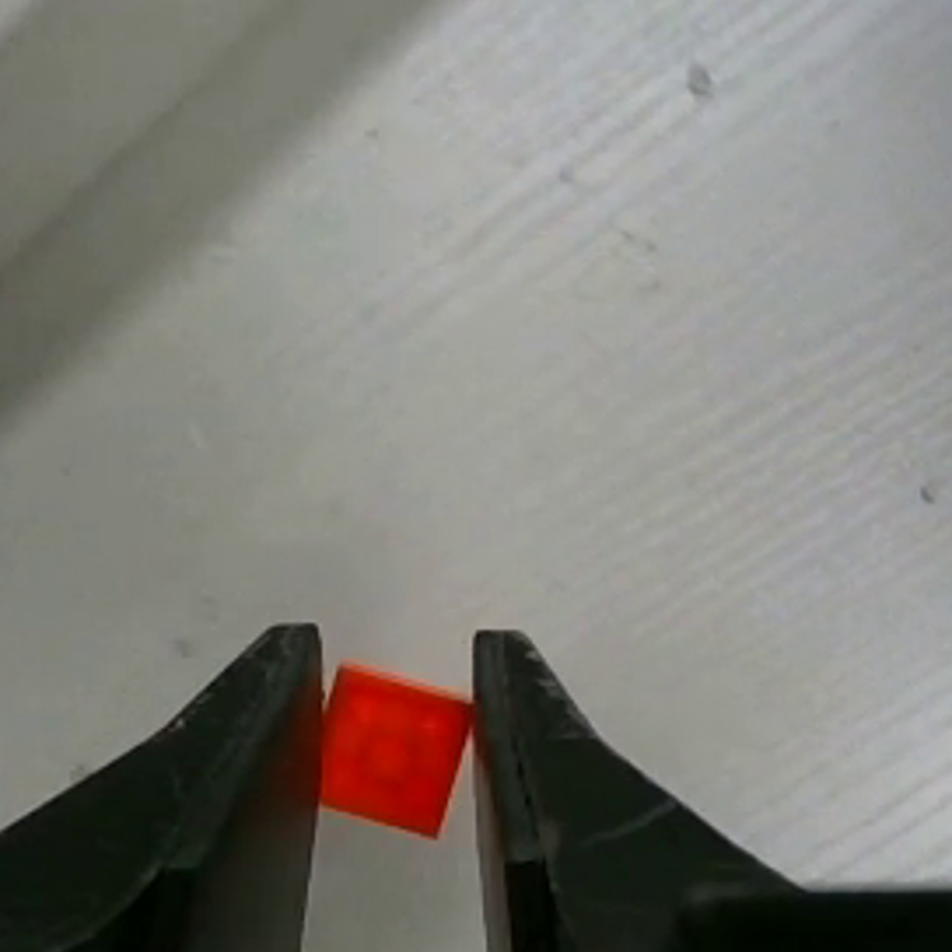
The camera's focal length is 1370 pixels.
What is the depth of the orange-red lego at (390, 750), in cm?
14.4
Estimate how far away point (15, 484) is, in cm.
19.2
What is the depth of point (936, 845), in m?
0.19
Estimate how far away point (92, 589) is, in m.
0.19
